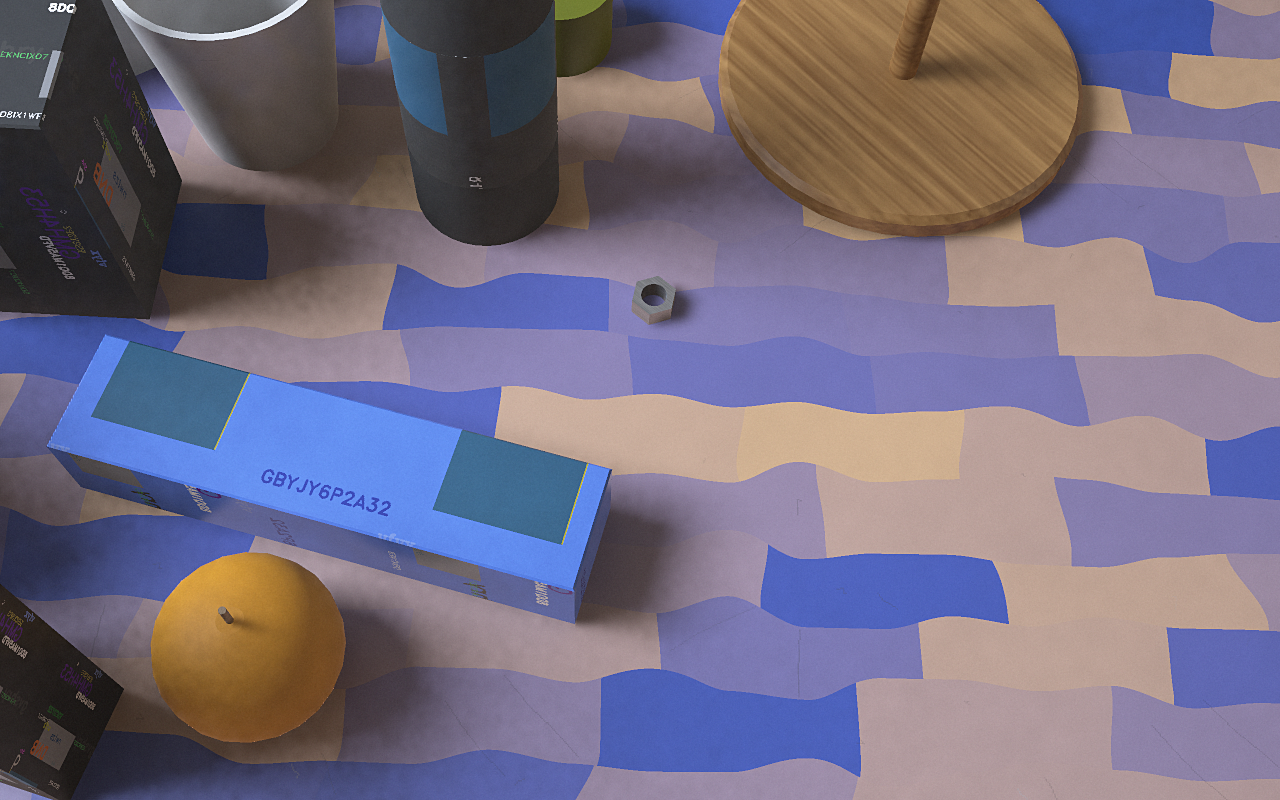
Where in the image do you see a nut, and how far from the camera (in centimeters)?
[653,289], 54.4 centimeters

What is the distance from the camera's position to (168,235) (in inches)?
21.64

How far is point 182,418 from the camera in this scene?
0.474 meters

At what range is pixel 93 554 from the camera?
489 mm

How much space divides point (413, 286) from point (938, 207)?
0.713 feet

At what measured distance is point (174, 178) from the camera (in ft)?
1.816

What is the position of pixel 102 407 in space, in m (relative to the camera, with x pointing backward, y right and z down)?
(-0.474, -0.189, 0.003)

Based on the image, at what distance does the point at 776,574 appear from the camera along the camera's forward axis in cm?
49.6

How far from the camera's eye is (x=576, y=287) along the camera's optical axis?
0.548 m

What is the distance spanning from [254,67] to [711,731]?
292 millimetres

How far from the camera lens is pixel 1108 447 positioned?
52.4 cm

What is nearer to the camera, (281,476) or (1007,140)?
(281,476)

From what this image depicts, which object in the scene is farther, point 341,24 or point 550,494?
point 341,24

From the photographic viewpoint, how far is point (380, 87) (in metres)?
0.590

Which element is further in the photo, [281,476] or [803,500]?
[803,500]

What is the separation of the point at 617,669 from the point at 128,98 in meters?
0.276

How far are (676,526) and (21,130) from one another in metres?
0.259

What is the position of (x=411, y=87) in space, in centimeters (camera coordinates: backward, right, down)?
(-47.8, -8.1, -11.1)
